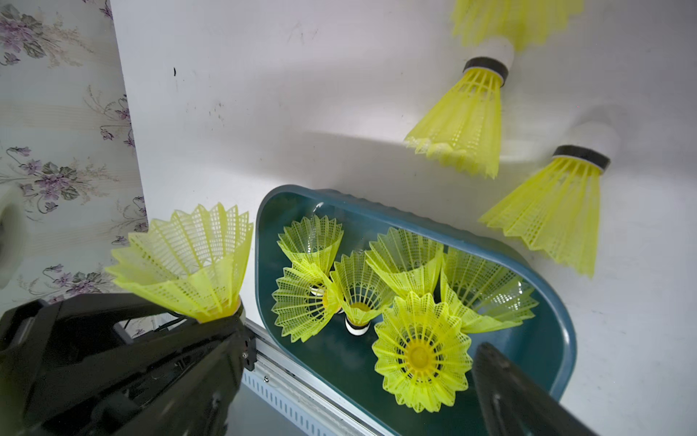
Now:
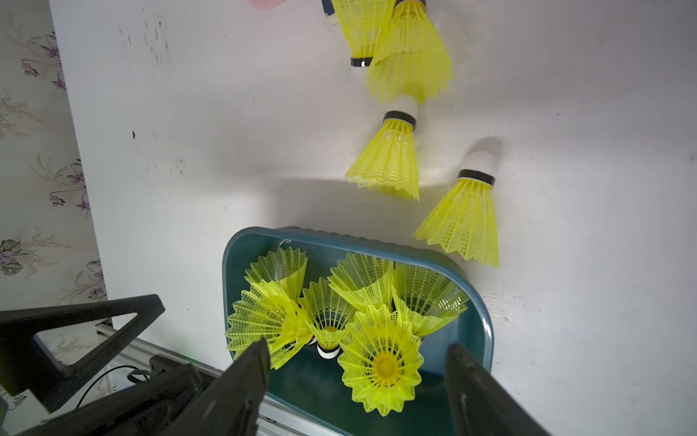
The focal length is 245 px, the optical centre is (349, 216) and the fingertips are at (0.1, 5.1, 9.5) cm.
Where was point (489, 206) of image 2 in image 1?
[594, 197]
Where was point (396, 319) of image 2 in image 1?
[441, 311]
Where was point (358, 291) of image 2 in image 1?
[398, 274]
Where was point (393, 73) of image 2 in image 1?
[486, 7]
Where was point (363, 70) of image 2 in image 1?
[448, 2]
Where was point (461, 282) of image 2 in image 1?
[541, 286]
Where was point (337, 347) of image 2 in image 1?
[366, 326]
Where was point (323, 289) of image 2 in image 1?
[354, 263]
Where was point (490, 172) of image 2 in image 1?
[606, 152]
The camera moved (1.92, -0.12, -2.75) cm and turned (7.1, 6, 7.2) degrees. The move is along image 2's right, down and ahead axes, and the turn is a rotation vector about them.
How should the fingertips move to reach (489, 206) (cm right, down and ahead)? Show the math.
Same point in image 1: (594, 197)
Lens distortion: small
With the camera's turn undone = (594, 197) rotated by (-7.1, -6, -7.2) degrees = (544, 202)
Shift in x = 544 - 489 = 55 px
Pixels from centre = 544 - 349 = 195 px
Depth = (focal length * move right - pixels from centre * move ahead) / shift = (245 * 1.92 - 195 * (-2.75)) / 55 = (470.4 - (-536.25)) / 55 = 1006.65 / 55 = 18.3 cm
Right of the camera = (x - centre x) * depth / focal length = (489 - 349) * 18.3 / 245 = 10.5 cm
Down from the camera = (y - centre y) * depth / focal length = (206 - 216) * 18.3 / 245 = -0.7 cm
From the fingertips = (right, down, depth) - fingertips = (10.5, -0.7, 18.3) - (0.1, 5.1, 9.5) = (10.4, -5.8, 8.8) cm
Between the fingers? no
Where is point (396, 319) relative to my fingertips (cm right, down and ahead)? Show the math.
Same point in image 1: (441, 311)
Lens distortion: small
With the camera's turn undone = (441, 311) rotated by (-7.1, -6, -7.2) degrees = (430, 332)
Shift in x = 430 - 396 = 34 px
Pixels from centre = 430 - 349 = 81 px
Depth = (focal length * move right - pixels from centre * move ahead) / shift = (245 * 1.92 - 81 * (-2.75)) / 34 = (470.4 - (-222.75)) / 34 = 693.15 / 34 = 20.4 cm
Right of the camera ≈ 4.0 cm
Down from the camera ≈ 8.0 cm
From the fingertips = (right, down, depth) - fingertips = (4.0, 8.0, 20.4) - (0.1, 5.1, 9.5) = (3.9, 2.9, 10.9) cm
Between the fingers? no
